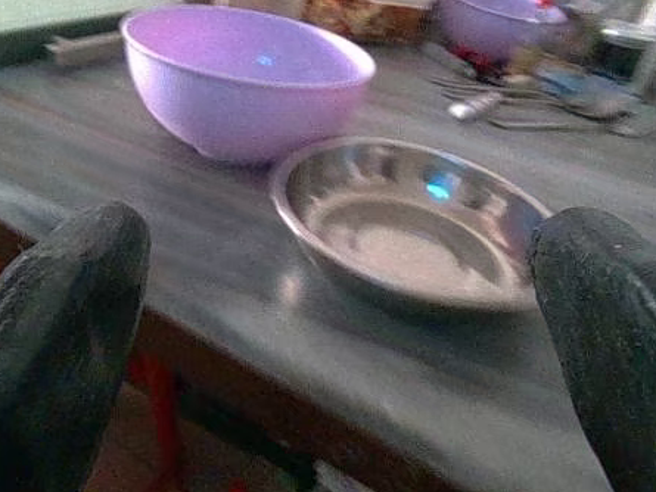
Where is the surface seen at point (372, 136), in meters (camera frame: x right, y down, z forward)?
(0.030, -0.076, 0.408)

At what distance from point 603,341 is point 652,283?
0.42 inches

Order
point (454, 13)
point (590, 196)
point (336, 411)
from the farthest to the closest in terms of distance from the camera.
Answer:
1. point (454, 13)
2. point (590, 196)
3. point (336, 411)

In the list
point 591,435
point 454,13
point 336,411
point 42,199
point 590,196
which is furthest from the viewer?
point 454,13

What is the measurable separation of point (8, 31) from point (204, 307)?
0.28 meters

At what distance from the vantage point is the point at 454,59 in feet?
1.93

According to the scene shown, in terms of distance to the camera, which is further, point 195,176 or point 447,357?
point 195,176

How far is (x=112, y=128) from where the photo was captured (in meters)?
0.34

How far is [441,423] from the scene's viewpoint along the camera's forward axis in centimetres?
20.9

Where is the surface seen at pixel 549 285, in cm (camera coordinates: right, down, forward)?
(3.5, 0.6, 9.8)

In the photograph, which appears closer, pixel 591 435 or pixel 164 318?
pixel 591 435

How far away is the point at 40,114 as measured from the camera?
0.33 m

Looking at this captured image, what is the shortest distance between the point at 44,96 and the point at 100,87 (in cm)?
3.9

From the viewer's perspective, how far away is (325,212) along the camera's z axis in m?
0.28

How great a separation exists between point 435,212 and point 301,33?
158 mm

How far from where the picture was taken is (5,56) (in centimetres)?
37.6

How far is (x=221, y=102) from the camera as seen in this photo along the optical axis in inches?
10.77

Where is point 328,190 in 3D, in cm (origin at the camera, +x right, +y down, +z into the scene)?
(0.0, -2.8, 29.1)

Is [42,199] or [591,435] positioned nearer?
[591,435]

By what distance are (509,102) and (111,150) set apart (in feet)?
1.21

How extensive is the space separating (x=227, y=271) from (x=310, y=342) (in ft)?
0.16

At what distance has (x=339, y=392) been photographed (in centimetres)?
21.5

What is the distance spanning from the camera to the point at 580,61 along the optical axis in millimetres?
674
